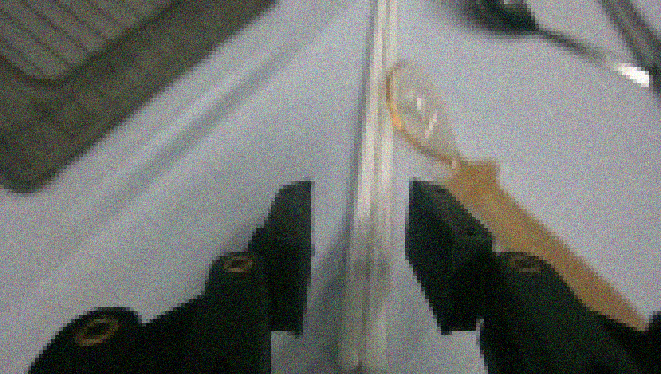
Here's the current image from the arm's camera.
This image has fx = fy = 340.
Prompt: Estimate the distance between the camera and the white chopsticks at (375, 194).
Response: 13.6cm

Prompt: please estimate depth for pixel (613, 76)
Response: 16.3cm

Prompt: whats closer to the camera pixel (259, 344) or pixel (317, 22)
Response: Pixel (259, 344)

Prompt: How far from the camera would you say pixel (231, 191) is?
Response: 13.5cm

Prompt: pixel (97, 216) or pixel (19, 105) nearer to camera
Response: Pixel (19, 105)

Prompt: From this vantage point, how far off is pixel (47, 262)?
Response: 12.2cm

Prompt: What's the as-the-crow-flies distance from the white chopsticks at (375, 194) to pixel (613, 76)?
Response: 13.5cm

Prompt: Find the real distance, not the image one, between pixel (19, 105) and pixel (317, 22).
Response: 12.7cm

